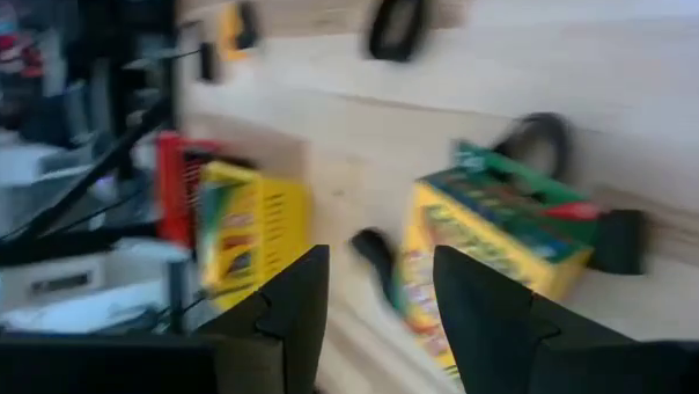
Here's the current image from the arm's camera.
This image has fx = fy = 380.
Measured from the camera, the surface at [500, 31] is 18.9 cm away.
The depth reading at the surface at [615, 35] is 15.3 cm.
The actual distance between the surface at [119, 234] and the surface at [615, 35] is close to 70.4 cm.
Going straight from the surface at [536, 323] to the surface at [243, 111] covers 42.2 cm.
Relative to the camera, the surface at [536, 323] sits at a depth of 6.1 cm.
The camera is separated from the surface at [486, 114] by 20.0 cm.
